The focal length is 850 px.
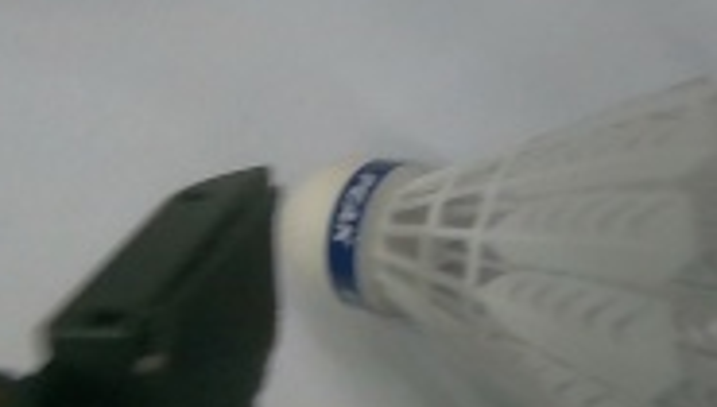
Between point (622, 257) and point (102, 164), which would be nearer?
point (622, 257)

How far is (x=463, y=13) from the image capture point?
17.1 cm

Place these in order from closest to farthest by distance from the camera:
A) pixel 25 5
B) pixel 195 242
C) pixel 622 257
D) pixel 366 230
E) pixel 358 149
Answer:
pixel 195 242 → pixel 622 257 → pixel 366 230 → pixel 358 149 → pixel 25 5

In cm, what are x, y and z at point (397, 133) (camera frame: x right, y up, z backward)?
(0.8, 1.4, -16.6)

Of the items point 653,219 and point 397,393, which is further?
point 397,393

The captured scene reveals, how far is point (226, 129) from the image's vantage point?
0.581ft

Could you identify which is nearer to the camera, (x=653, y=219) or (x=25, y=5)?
(x=653, y=219)

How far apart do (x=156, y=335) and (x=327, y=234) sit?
68 millimetres

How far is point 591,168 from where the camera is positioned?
0.343ft

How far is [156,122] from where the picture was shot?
18.2cm

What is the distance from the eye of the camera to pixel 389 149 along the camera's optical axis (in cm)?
16.6

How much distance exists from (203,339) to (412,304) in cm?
5.3

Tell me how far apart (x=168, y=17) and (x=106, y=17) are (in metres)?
0.015

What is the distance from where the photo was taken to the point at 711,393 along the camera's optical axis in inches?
5.32

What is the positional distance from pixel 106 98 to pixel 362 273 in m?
0.084

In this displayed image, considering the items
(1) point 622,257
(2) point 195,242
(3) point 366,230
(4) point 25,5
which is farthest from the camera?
(4) point 25,5

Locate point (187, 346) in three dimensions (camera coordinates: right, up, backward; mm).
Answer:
(-14, -12, -74)

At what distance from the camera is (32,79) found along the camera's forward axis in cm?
19.5

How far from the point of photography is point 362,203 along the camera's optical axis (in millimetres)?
133

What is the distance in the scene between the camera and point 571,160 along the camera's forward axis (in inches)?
4.20

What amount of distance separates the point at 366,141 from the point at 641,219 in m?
0.077

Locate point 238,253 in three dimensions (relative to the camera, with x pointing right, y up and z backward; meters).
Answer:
(-0.011, -0.005, -0.085)
